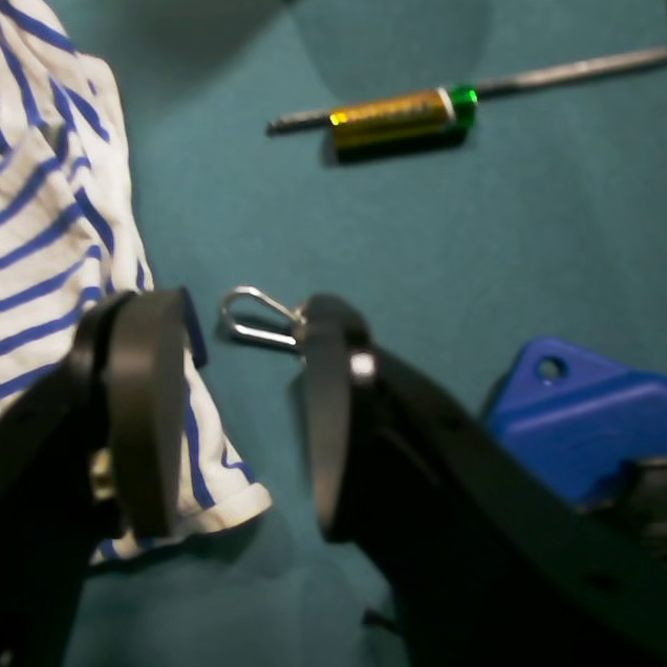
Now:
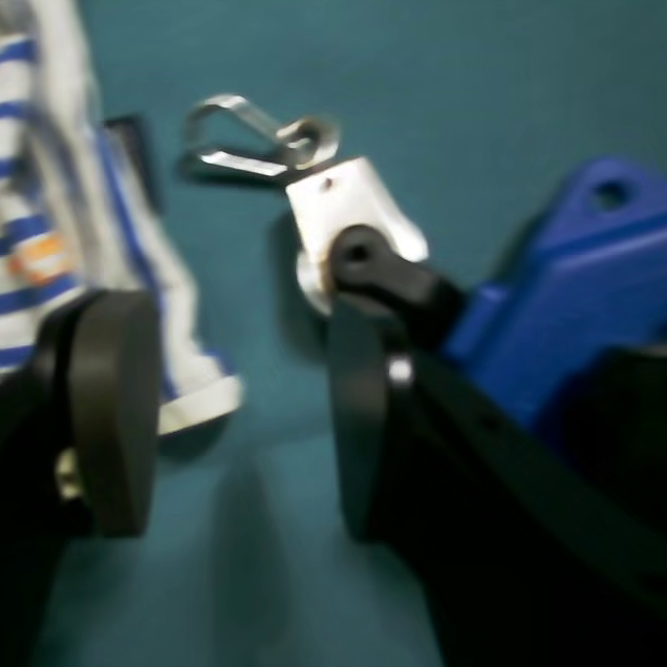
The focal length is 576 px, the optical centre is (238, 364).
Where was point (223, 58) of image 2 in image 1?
[251, 251]
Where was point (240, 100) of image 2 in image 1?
[264, 292]
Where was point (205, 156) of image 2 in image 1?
[238, 325]
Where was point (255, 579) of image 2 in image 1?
out of view
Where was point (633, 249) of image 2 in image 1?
[572, 416]
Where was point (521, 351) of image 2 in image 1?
hidden
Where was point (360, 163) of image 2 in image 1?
hidden
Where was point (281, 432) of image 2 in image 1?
[303, 550]
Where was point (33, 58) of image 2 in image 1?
[106, 257]
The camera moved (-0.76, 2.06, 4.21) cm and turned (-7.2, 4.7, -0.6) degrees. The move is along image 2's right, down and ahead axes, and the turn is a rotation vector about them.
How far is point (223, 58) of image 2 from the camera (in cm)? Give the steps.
Match in image 1: (251, 251)
Lens distortion: small
Corrected for the turn = (251, 251) rotated by (7.2, -4.7, 0.6) degrees = (205, 173)
Disparity in y = 173 - 58 = 115 px
Pixels from centre = 173 - 364 = -191 px
Depth = (focal length * move down - pixels from centre * move ahead) / disparity = (576 * 2.06 - (-191) * 4.21) / 115 = (1186.56 - (-804.11)) / 115 = 1990.67 / 115 = 17.3 cm
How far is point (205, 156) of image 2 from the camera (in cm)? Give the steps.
Match in image 1: (238, 325)
Lens distortion: small
Corrected for the turn = (238, 325) rotated by (7.2, -4.7, 0.6) degrees = (191, 251)
Disparity in y = 251 - 156 = 95 px
Pixels from centre = 251 - 364 = -113 px
Depth = (focal length * move down - pixels from centre * move ahead) / disparity = (576 * 2.06 - (-113) * 4.21) / 95 = (1186.56 - (-475.73)) / 95 = 1662.29 / 95 = 17.5 cm
